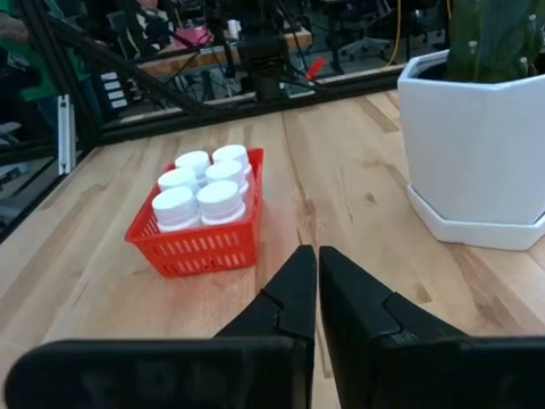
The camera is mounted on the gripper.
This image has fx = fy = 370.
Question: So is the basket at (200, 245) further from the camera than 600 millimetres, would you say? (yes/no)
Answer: no

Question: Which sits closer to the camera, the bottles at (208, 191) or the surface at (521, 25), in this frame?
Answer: the surface at (521, 25)

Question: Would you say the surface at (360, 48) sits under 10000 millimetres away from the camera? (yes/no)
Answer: yes

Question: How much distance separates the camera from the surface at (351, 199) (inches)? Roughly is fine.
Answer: approx. 16 inches

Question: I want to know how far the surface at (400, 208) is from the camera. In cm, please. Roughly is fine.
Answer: approx. 37 centimetres

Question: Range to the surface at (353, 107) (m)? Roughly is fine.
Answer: approx. 0.65 metres

